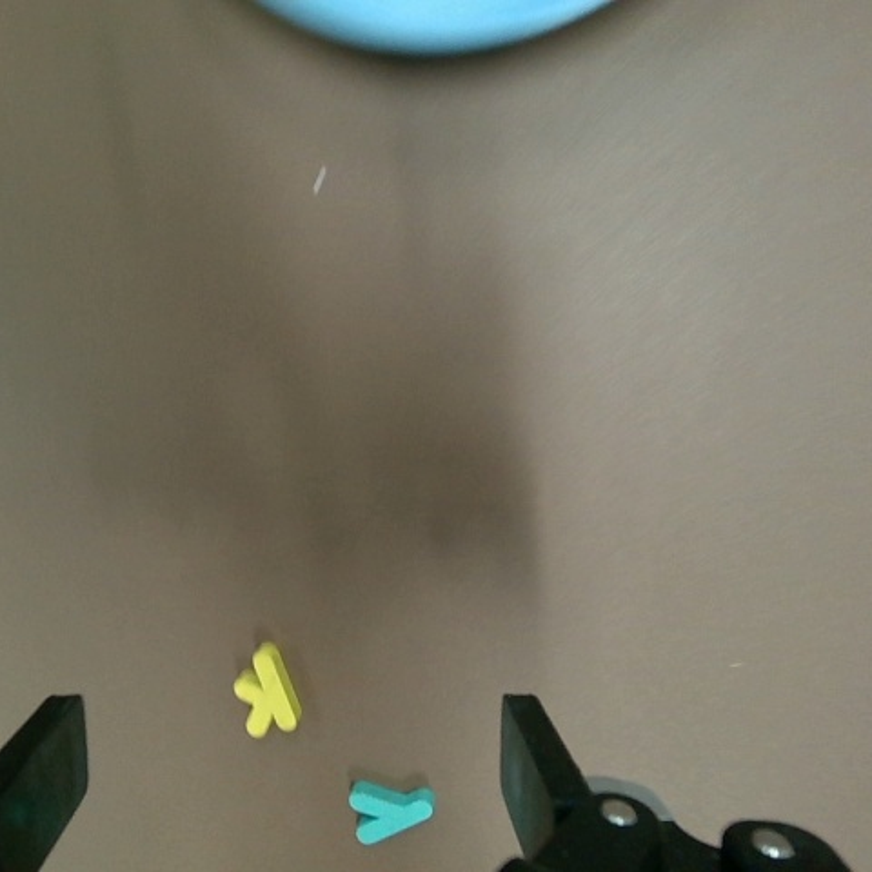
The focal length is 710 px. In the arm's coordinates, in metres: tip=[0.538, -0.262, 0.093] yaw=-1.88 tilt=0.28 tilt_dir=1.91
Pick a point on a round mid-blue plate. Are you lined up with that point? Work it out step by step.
Round mid-blue plate: pixel (396, 31)
Where the gripper would land: (372, 544)
Gap right in the image ≈ 0.011 m
Gap up in the image ≈ 0.165 m
Image right, in the arm's axes = (cos(yaw), sin(yaw)) = (cos(-1.88), sin(-1.88)) = (-0.304, -0.953)
Image up, in the arm's axes = (-sin(yaw), cos(yaw)) = (0.953, -0.304)
Move = gap right * image right + gap up * image up = 0.011 * (-0.304, -0.953) + 0.165 * (0.953, -0.304) = (0.154, -0.061) m
Target = tip + move = (0.538, -0.262) + (0.154, -0.061) = (0.692, -0.323) m
Length of the move = sqrt(0.154^2 + (-0.061)^2) = 0.166 m
Lined up (within 0.02 m)? 0.166 >= 0.02, so no
